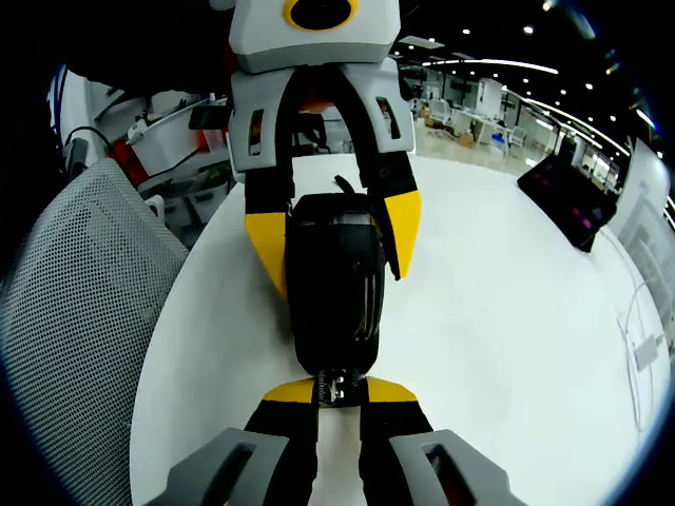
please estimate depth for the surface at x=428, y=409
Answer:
10.9 cm
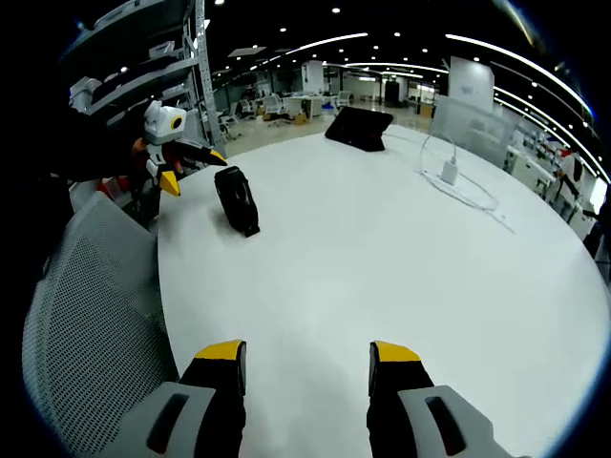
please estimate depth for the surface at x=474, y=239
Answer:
24.8 cm
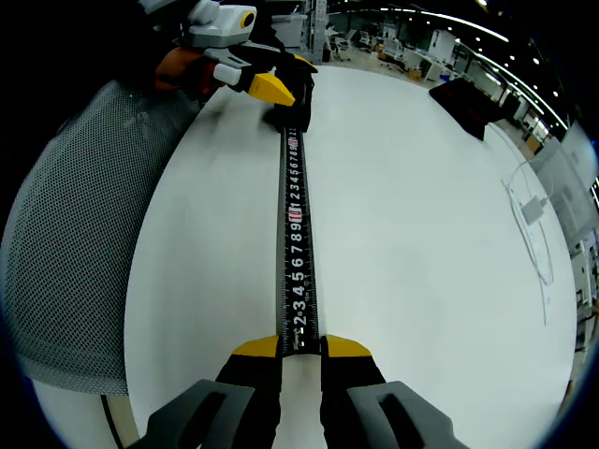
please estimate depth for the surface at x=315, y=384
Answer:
11.0 cm
